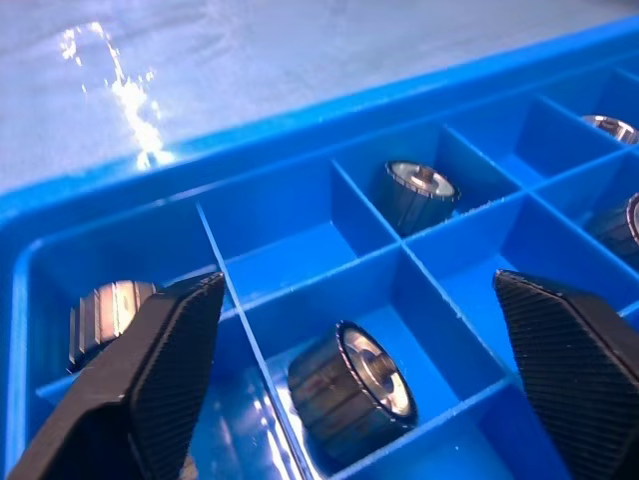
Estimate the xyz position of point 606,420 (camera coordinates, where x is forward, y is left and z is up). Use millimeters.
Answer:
(64, -47, -29)

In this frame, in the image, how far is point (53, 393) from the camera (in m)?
0.10

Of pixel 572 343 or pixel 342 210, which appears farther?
pixel 342 210

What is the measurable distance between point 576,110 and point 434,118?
0.10 meters

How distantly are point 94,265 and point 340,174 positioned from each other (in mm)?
94

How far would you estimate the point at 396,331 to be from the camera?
0.502 feet

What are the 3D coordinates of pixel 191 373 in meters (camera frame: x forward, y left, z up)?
(0.076, 0.024, -0.025)

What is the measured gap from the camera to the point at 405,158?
0.17 metres

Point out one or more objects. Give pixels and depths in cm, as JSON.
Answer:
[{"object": "roller", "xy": [348, 385], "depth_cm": 11.2}]

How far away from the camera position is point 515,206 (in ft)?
0.51

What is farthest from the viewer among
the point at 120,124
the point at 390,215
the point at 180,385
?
the point at 120,124

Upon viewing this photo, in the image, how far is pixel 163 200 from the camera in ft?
0.43

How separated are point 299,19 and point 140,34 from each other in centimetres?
13.6

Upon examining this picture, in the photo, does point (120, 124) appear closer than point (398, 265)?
No

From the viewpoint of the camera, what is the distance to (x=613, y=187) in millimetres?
173

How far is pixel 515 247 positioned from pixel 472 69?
0.253ft

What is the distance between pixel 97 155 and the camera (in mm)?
231

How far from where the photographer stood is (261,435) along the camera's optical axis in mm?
129
